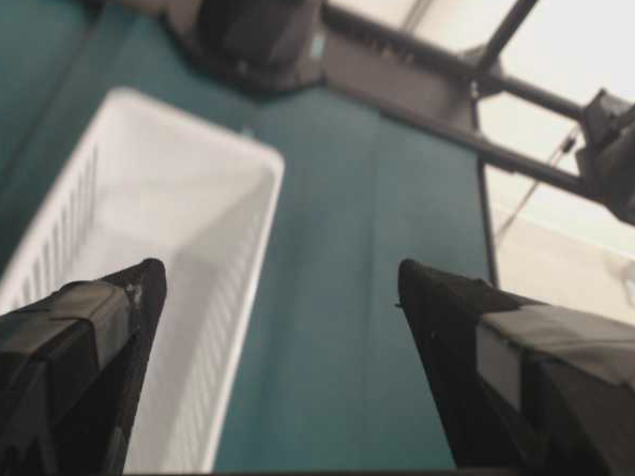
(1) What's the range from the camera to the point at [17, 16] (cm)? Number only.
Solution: 72.9
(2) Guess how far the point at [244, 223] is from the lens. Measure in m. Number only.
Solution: 0.583
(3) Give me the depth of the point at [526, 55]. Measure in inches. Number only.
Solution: 60.1
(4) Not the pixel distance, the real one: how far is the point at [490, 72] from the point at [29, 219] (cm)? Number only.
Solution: 70.5
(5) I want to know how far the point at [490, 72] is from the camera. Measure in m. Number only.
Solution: 1.014
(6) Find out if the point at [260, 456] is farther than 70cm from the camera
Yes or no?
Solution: No.
